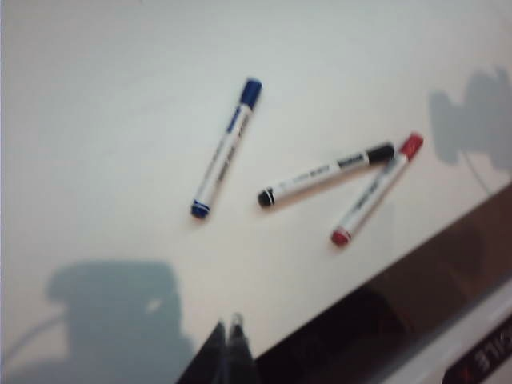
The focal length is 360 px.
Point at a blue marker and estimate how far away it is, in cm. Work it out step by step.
Position in the image: (226, 148)
Opposite edges: (218, 145), (235, 153)
Apparent size = sqrt((235 - 218)**2 + (153 - 145)**2) = 19 px
Actual size ~ 1.7 cm
Distance from the camera = focal length * actual size / apparent size = 360 * 1.7 / 19 = 32.2 cm
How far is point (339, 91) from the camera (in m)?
0.380
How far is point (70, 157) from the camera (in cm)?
30.2
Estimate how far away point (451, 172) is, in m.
0.377
